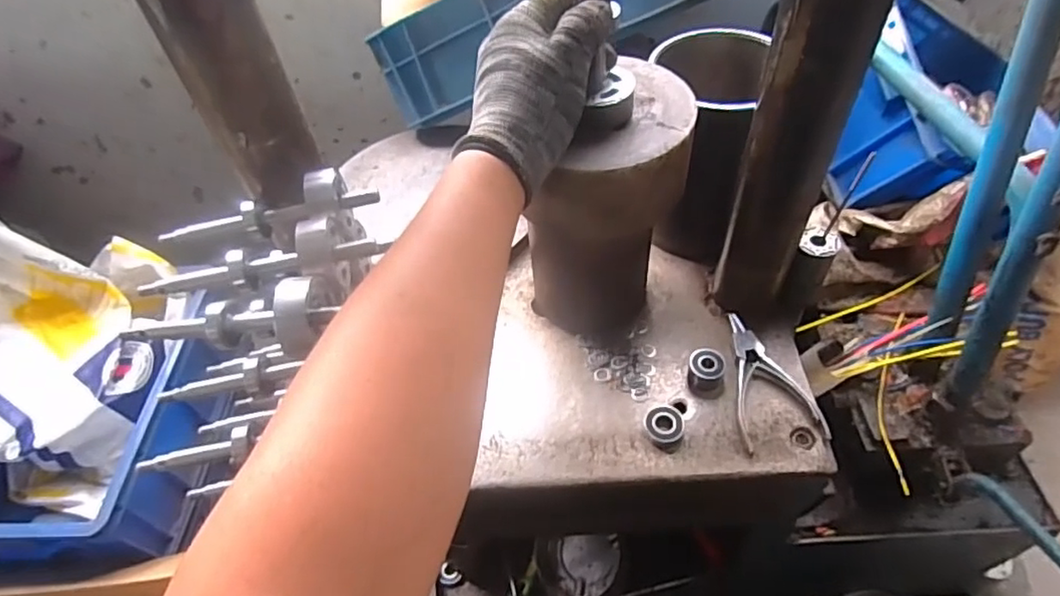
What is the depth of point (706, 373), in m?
0.533
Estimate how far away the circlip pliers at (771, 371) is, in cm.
53.8
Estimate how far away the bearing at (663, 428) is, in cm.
52.0
